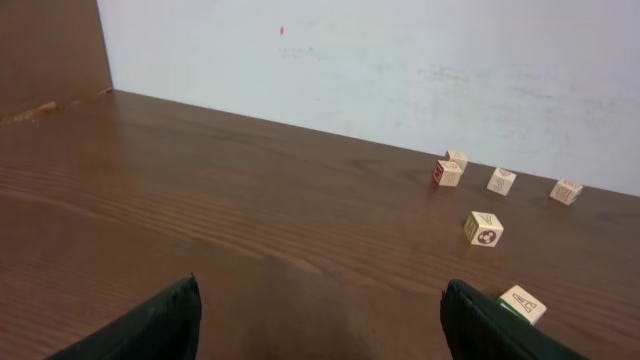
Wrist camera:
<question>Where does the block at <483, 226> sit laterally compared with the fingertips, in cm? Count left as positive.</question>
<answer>-18.9</answer>
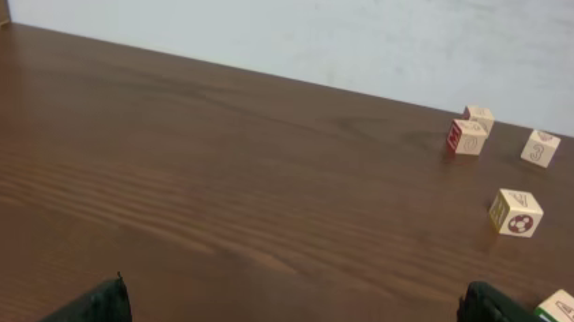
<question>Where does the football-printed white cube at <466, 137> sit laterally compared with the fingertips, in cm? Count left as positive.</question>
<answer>-18.9</answer>
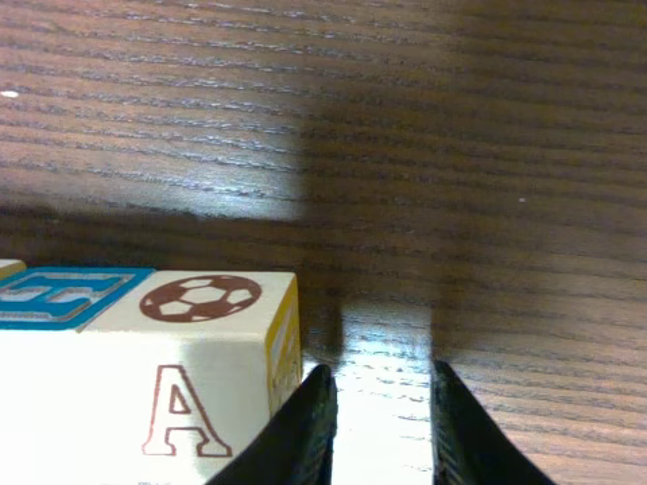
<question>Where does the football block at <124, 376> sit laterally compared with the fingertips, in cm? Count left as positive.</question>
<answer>3.9</answer>
